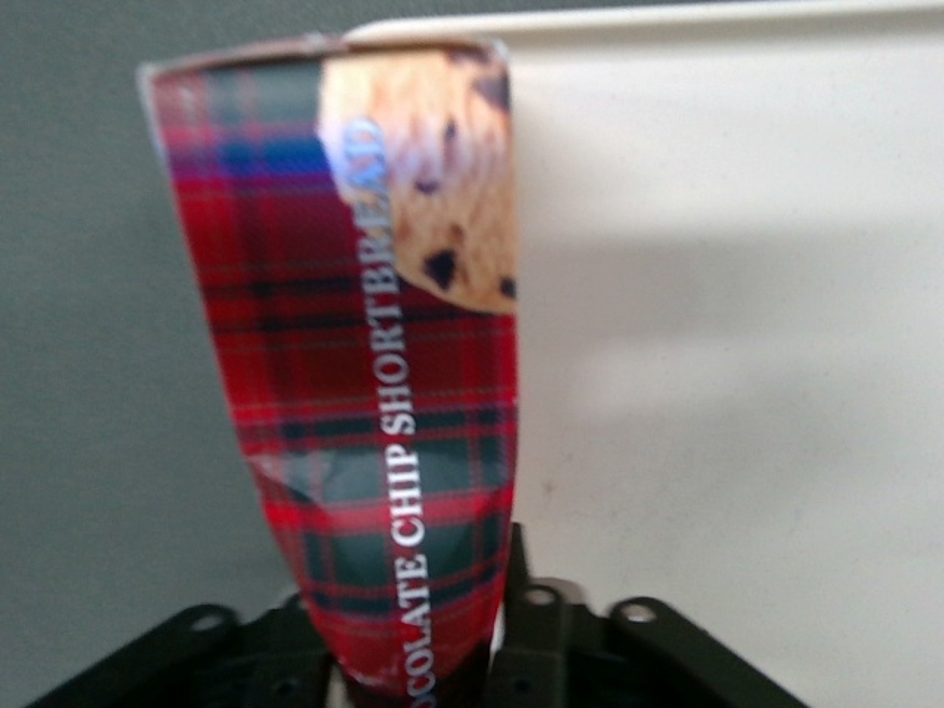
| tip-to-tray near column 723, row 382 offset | right 8.1 centimeters; up 4.7 centimeters; forward 0.3 centimeters |
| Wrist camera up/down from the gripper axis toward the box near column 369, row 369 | up |
